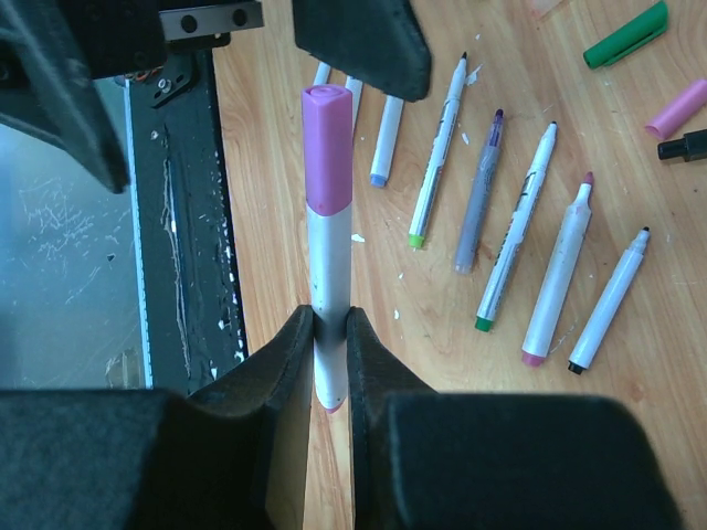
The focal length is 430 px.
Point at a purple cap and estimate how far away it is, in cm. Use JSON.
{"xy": [327, 105], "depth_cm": 9.6}
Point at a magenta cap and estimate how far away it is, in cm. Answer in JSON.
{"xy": [678, 110], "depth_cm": 21.7}
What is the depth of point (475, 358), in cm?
26.3
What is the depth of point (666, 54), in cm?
23.1
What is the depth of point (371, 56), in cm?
13.3
